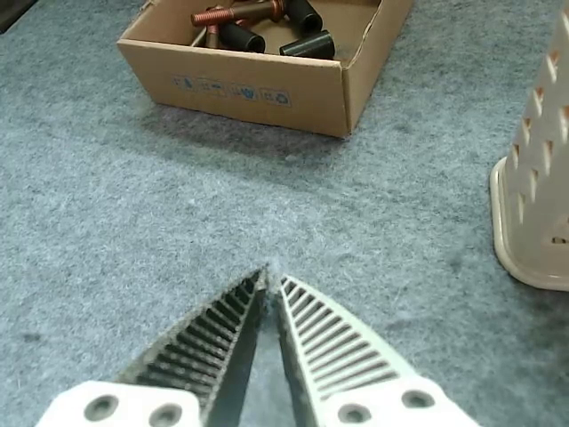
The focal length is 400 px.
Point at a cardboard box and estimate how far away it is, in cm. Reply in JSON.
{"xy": [258, 84], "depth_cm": 22.7}
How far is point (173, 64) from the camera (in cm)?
24.3
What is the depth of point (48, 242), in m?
0.239
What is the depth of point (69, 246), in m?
0.234
